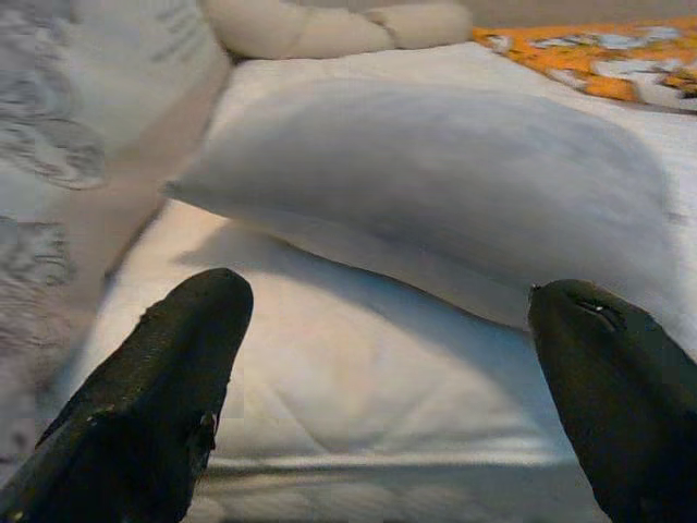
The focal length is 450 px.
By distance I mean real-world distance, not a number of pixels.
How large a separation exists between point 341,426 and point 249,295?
0.809ft

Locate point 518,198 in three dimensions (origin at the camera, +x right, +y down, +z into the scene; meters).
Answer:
(0.106, -0.039, 0.280)

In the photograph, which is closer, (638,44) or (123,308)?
(123,308)

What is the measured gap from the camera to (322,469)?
320 millimetres

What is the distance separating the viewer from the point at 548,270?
0.862 feet

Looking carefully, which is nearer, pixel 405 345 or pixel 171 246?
pixel 405 345

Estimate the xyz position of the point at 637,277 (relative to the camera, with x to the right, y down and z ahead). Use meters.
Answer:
(0.162, 0.009, 0.250)

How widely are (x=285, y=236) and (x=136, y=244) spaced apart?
190mm

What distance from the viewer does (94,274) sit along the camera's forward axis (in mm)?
375

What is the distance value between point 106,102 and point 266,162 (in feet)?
0.706

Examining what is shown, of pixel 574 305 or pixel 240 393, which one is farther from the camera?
pixel 240 393

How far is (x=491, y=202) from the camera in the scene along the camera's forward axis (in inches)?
11.13

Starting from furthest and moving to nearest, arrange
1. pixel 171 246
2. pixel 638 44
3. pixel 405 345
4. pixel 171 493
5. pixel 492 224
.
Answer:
pixel 638 44 → pixel 171 246 → pixel 405 345 → pixel 492 224 → pixel 171 493

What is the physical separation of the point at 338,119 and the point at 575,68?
78.8 cm

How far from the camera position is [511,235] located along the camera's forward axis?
0.273 metres

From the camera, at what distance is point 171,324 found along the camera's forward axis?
74 millimetres

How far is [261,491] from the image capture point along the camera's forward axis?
32.3cm

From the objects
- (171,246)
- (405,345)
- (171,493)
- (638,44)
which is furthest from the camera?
(638,44)

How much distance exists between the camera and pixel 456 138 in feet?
1.032

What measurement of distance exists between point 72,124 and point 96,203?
0.231 feet

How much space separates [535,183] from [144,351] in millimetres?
272

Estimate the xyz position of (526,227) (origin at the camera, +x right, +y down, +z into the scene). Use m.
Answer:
(0.107, -0.021, 0.272)

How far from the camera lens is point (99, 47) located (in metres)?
0.466
